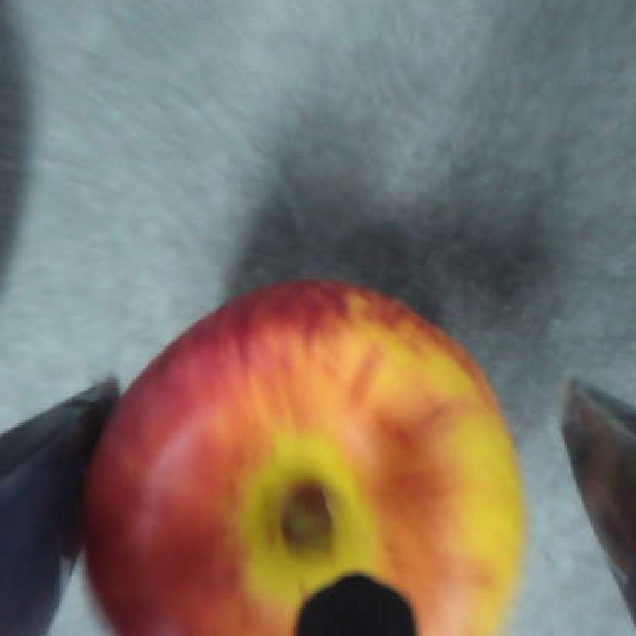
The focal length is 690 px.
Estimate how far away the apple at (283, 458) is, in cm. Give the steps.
Real size ≈ 6.2 cm
Opposite edges: (94, 458), (515, 458)
Size in the image = 515 - 94 = 421 px
Depth = focal length · real size / size in the image = 690 · 6.2 / 421 = 10.2 cm
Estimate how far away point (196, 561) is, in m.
0.092
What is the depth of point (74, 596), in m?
0.171
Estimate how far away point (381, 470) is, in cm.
9.4
